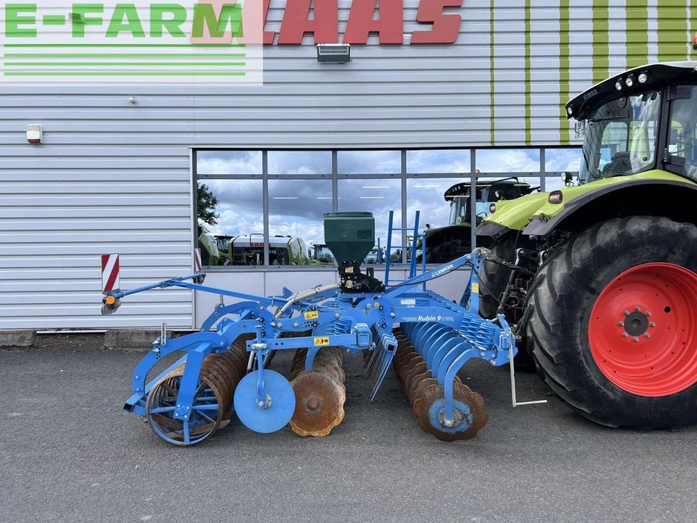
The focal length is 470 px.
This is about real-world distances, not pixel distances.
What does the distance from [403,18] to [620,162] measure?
12.8 ft

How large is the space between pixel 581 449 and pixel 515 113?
483cm

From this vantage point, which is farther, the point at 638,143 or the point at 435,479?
the point at 638,143

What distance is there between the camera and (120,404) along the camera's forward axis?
4038 millimetres

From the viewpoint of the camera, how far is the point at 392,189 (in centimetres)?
677

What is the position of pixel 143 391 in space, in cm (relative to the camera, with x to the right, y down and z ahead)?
(-143, 91, 330)

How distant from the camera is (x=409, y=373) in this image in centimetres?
377

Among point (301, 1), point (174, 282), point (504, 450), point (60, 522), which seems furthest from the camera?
point (301, 1)

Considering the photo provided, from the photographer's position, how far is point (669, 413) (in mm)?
3227

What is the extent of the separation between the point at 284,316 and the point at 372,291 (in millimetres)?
751

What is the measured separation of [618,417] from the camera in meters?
3.21

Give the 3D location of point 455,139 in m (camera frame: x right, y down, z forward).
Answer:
(1.48, -1.69, 6.56)

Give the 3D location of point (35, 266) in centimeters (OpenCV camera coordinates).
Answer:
(-428, 7, 646)

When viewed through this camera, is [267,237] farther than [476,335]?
Yes

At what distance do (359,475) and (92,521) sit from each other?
1417 mm

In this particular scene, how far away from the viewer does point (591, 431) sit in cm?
333

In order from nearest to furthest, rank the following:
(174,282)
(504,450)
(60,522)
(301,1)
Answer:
(60,522)
(504,450)
(174,282)
(301,1)

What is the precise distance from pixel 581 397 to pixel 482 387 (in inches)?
50.1

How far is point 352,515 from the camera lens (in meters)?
2.39

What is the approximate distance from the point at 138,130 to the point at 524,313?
557cm

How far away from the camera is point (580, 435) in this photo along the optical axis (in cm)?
328

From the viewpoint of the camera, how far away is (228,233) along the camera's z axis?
6750 millimetres
